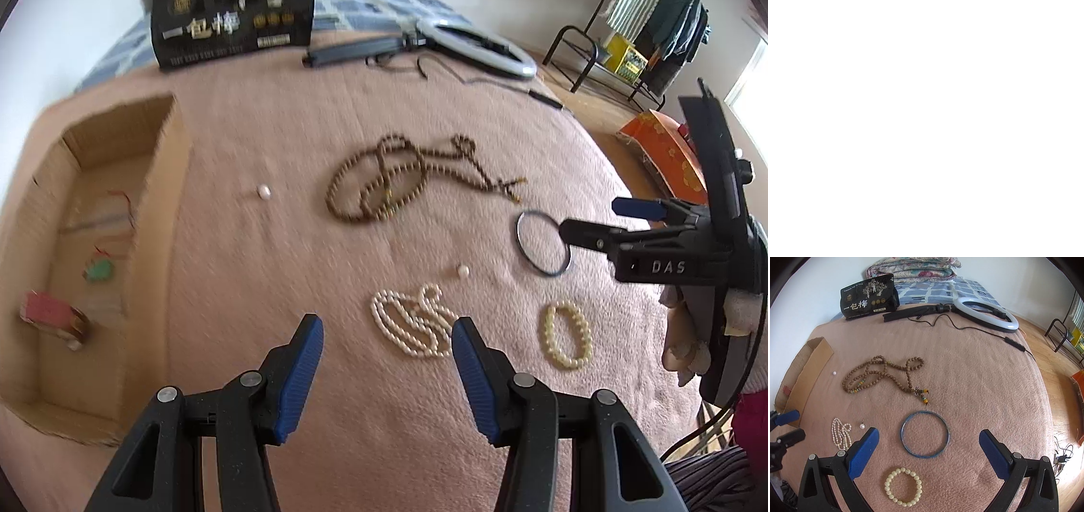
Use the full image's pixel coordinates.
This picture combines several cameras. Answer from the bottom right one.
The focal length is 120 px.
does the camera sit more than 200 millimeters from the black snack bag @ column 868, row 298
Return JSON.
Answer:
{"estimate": true}
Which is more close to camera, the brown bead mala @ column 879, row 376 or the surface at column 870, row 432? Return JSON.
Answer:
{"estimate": "surface at column 870, row 432"}
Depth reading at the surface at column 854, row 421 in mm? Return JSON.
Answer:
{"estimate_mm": 176}
